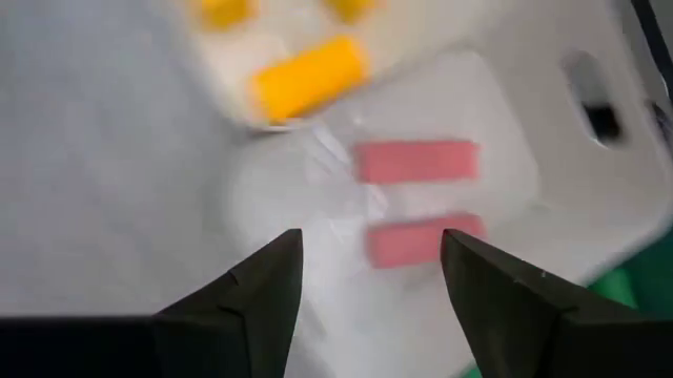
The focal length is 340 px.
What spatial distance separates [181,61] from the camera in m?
0.20

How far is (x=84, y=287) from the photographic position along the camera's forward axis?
0.20 metres

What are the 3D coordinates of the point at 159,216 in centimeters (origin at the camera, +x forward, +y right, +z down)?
(20.8, -10.8, 1.7)

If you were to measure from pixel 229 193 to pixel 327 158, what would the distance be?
66 millimetres

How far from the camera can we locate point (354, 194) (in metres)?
0.23

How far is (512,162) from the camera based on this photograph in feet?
0.81

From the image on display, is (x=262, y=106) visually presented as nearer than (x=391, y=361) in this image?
Yes

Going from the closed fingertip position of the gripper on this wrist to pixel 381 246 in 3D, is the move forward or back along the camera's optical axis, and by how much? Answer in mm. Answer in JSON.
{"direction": "forward", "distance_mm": 108}

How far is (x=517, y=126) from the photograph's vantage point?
24.4cm

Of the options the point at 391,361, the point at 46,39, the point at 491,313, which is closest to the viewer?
the point at 491,313

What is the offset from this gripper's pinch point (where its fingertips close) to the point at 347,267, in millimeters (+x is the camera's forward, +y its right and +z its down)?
(120, -3, 33)

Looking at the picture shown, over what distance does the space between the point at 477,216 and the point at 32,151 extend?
0.909 feet

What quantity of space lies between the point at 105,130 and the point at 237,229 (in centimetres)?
9.6

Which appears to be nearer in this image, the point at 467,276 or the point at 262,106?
the point at 467,276

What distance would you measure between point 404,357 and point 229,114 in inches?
8.00

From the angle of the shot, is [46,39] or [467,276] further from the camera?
[46,39]

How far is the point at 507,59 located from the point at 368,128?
0.10 m

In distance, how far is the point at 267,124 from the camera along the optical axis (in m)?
0.20

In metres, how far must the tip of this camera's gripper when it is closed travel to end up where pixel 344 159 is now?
0.12

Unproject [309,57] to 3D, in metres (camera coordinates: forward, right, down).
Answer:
(0.191, -0.015, -0.074)

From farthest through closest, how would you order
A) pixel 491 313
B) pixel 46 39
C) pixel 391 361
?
1. pixel 391 361
2. pixel 46 39
3. pixel 491 313

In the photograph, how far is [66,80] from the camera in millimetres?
194

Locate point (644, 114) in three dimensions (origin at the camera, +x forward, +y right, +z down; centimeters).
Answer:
(17.4, 15.8, -3.8)

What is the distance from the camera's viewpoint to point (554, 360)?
0.190 feet

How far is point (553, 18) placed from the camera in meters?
0.18

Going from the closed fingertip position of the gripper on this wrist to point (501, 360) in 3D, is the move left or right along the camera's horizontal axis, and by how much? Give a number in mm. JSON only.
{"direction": "right", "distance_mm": 26}

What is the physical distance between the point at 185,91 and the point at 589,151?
247 mm
